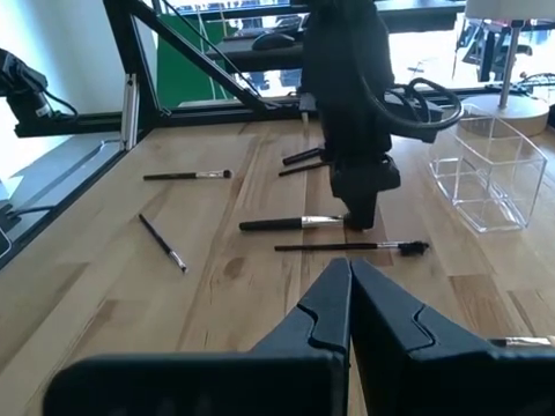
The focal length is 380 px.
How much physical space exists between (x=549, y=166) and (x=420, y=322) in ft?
1.74

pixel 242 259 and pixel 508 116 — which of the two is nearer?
pixel 242 259

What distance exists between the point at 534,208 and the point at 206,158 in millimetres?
462

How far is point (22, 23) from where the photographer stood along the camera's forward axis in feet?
9.71

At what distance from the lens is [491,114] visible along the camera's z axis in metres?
0.56

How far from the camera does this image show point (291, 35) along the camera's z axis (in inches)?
42.35

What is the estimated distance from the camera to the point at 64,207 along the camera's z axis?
522 millimetres

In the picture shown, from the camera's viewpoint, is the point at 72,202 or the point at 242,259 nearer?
the point at 242,259

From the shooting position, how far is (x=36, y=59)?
3.09 m

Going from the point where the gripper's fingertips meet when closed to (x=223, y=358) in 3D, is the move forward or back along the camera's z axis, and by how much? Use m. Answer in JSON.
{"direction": "back", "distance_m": 0.071}

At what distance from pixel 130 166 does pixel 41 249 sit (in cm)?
21.1

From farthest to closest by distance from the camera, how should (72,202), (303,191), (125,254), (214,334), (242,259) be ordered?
(72,202)
(303,191)
(125,254)
(242,259)
(214,334)

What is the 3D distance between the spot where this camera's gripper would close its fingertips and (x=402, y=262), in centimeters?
25.8

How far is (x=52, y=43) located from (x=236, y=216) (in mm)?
3509

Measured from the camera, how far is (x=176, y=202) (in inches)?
19.69

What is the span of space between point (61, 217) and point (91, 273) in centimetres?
14.6

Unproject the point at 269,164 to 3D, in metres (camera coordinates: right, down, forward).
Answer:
(-0.009, -0.065, 0.568)

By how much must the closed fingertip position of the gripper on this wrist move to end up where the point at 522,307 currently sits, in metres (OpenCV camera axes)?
(0.172, 0.061, 0.171)

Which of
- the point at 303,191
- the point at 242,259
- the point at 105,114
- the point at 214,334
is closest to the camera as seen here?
the point at 214,334

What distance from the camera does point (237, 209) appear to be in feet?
1.52

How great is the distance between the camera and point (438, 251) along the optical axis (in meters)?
0.35

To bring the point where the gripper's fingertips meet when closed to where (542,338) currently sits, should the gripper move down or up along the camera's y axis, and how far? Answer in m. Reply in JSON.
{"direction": "down", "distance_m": 0.076}

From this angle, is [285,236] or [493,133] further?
[493,133]

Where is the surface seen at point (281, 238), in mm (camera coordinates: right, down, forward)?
(6, 33, 403)

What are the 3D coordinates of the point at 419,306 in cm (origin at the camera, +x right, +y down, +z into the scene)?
(2.8, 2.0, 7.2)

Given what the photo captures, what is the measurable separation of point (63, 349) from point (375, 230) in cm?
29.7

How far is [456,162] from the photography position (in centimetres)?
50.5
